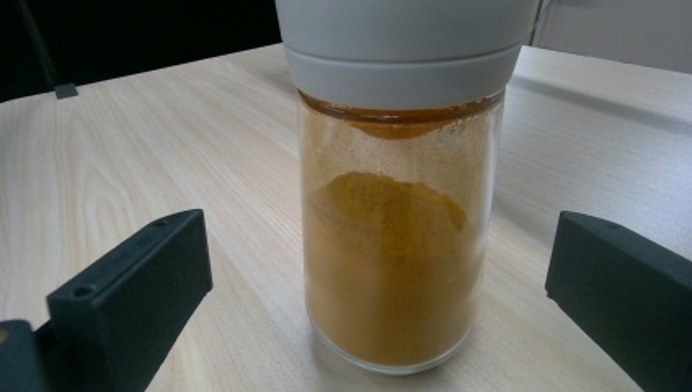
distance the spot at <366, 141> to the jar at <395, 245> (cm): 3
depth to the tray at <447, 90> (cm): not in frame
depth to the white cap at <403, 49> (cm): 7
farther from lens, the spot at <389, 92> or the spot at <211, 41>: spot at <211, 41>
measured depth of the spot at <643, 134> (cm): 26
